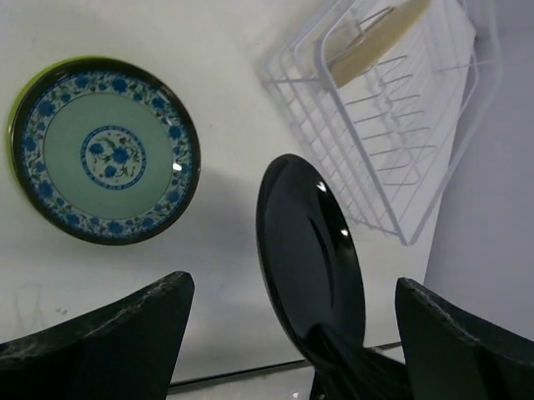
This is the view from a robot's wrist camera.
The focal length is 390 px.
Question: What would you say the width of the dark patterned plate located at (104, 138) is? No need to be exact.
Answer: about 15 cm

Question: Can you tell how far the rack is from the camera? No need to be exact.
Answer: about 63 cm

Question: Work out how far the dark patterned plate located at (104, 138) is from the camera's viewpoint. No need to be exact.
Answer: about 32 cm

